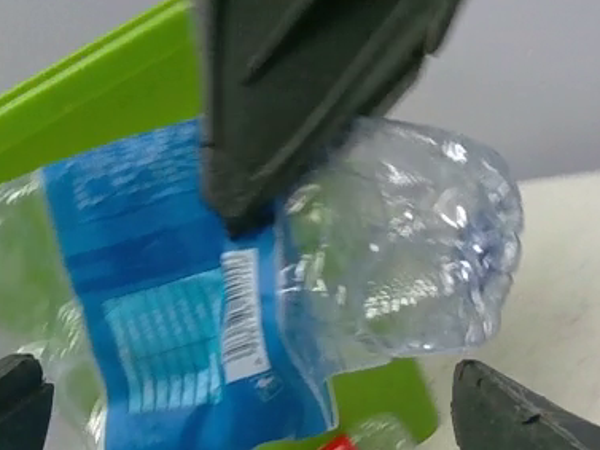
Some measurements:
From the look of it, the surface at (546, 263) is 0.687 m from the camera.
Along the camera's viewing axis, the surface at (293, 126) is 0.167 m out.
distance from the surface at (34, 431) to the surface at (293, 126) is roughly 0.090 m
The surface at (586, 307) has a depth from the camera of 0.604 m.
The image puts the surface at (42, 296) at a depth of 0.172 m.
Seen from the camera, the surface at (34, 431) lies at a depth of 0.135 m.
